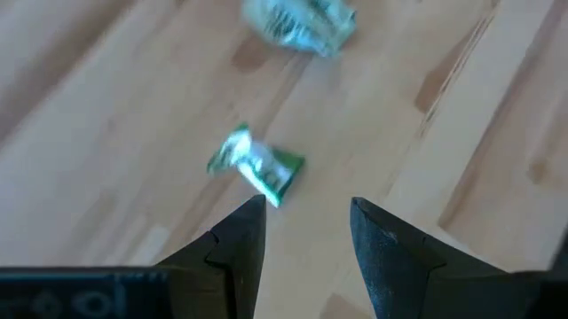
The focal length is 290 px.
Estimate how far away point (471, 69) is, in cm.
20.2
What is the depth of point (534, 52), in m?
0.22
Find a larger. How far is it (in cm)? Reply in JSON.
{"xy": [297, 21], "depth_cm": 16.9}
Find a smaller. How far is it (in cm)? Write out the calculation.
Location: (257, 168)
Endpoints: (221, 145), (290, 184)
Apparent span = √((290 - 221)² + (184 - 145)²) = 79 px
Physical span ≈ 4.4 cm
Depth = focal length × physical span / apparent span = 290 × 4.4 / 79 = 16.2 cm
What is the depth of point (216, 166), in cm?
15.5
